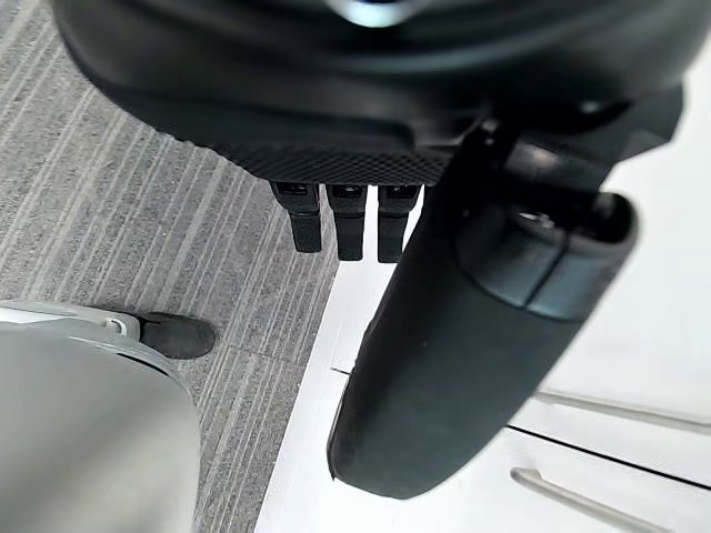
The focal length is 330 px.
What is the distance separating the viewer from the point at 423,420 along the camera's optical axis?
57mm

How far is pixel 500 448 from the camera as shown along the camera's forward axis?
0.280 meters

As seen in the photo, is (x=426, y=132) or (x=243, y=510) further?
(x=243, y=510)

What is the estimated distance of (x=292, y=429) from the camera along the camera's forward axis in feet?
1.991

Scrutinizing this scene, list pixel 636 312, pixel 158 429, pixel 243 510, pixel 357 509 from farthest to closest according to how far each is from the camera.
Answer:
pixel 243 510 > pixel 357 509 > pixel 636 312 > pixel 158 429

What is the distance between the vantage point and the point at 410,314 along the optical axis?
50mm

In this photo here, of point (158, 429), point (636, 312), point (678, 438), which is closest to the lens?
point (158, 429)

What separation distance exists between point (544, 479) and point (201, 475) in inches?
21.43

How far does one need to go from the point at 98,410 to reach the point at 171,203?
521 mm

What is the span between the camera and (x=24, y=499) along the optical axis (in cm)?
8.4

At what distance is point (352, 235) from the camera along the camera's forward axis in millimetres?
174

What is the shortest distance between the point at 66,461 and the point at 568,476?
0.280 metres

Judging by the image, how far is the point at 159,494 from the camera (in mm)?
117

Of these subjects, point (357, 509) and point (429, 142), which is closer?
point (429, 142)

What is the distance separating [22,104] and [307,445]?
65.9 centimetres

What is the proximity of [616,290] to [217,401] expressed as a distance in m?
0.587

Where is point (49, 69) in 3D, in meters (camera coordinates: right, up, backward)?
(-0.476, 0.313, -0.476)

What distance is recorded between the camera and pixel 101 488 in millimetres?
101

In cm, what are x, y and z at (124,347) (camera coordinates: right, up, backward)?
(-12.2, -3.3, -16.4)

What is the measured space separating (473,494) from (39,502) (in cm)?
29.5

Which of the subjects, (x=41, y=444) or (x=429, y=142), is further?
(x=41, y=444)

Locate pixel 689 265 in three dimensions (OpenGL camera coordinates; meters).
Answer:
(0.210, 0.010, -0.218)

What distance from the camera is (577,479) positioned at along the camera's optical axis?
8.96 inches
